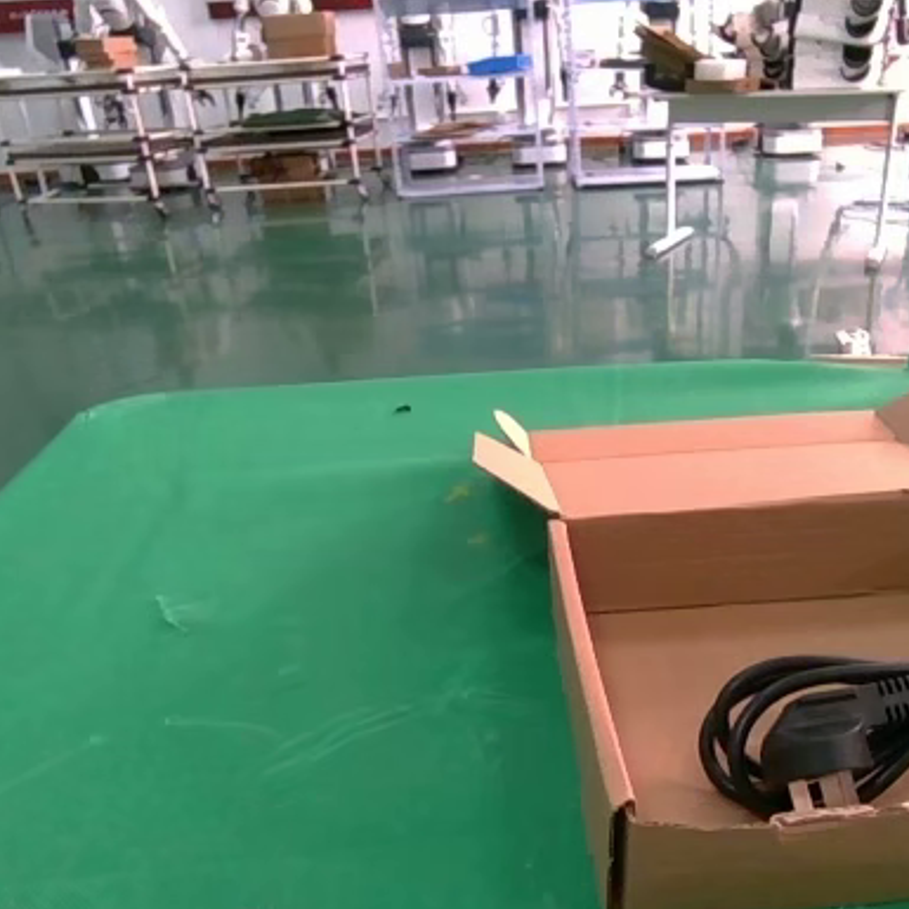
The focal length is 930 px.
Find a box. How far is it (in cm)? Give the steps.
Pixel: (293, 36)
Opposite edges: (263, 35), (334, 35)
Apparent size = 334 - 263 = 71 px
True size ~ 33.5 cm
Distance = focal length * true size / apparent size = 930 * 33.5 / 71 = 438.8 cm
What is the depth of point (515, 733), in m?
0.39
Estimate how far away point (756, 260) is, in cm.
360.7
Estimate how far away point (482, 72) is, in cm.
442.4
